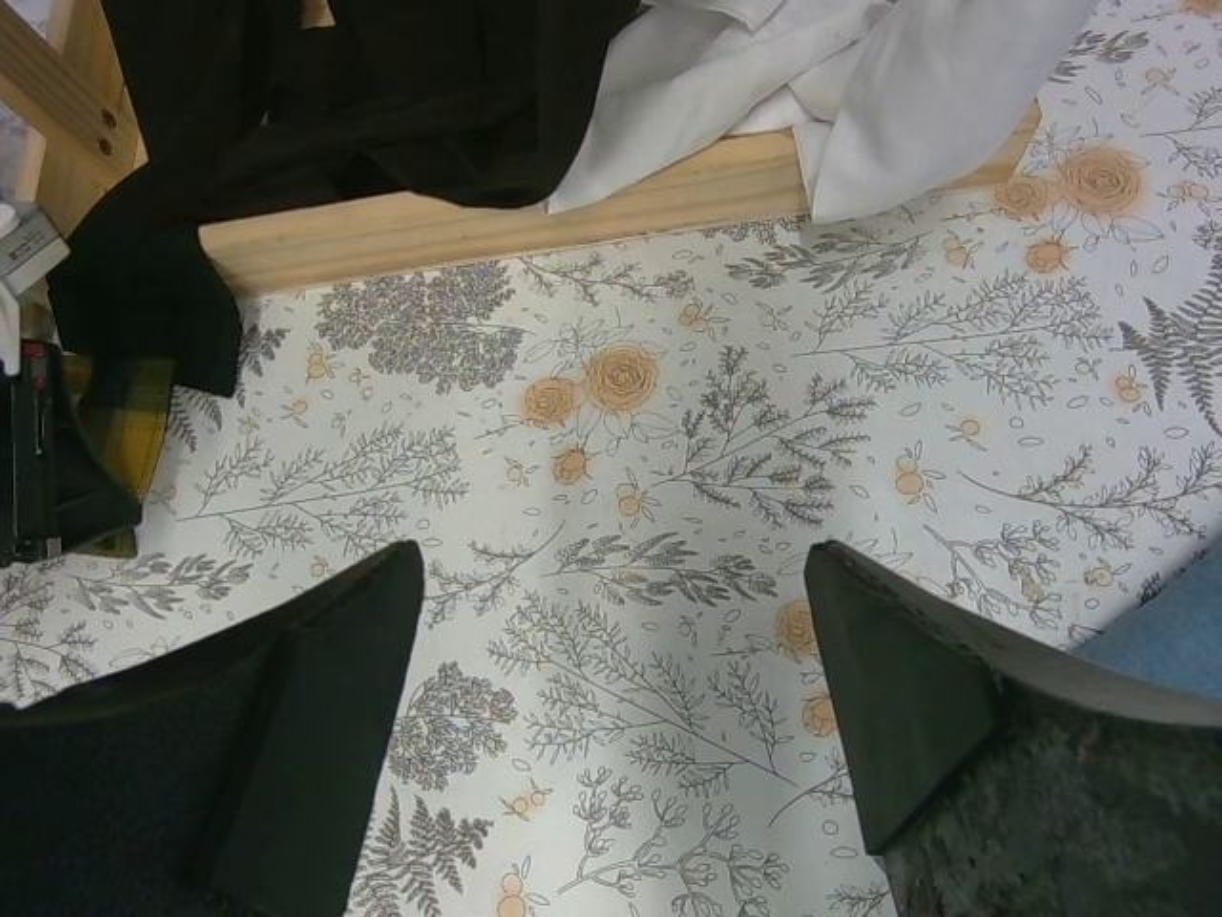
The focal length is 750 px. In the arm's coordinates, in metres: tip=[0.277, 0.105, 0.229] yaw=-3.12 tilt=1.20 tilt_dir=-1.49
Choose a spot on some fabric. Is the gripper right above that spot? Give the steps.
Fabric: pixel (898, 96)
Going straight down, the gripper lands at: (688, 651)
Gap right in the image ≈ 0.093 m
Gap up in the image ≈ 0.195 m
Image right, in the arm's axes = (cos(yaw), sin(yaw)) = (cos(-3.12), sin(-3.12)) = (-1.000, -0.022)
Image up, in the arm's axes = (-sin(yaw), cos(yaw)) = (0.022, -1.000)
Move = gap right × image right + gap up × image up = 0.093 × (-1.000, -0.022) + 0.195 × (0.022, -1.000) = (-0.089, -0.197) m
Goal = tip + move = (0.277, 0.105) + (-0.089, -0.197) = (0.188, -0.092) m
Length of the move = √((-0.089)² + (-0.197)²) = 0.216 m
Lined up (within 0.02 m)? 0.216 ≥ 0.02, so no
